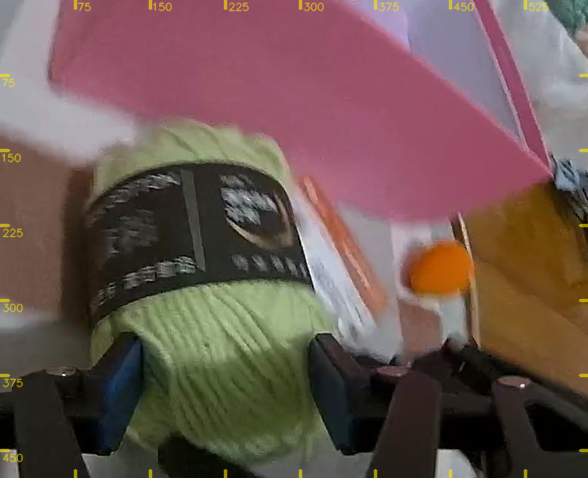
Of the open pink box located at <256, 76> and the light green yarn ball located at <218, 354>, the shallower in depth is the light green yarn ball.
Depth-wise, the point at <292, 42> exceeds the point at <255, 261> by four centimetres.
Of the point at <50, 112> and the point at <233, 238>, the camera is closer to the point at <233, 238>.
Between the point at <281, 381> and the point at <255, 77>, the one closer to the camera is the point at <281, 381>.
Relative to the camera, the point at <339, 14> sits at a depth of nineteen centimetres.
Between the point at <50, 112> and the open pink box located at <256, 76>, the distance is nine centimetres.
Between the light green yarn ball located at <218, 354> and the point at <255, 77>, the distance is twelve centimetres.
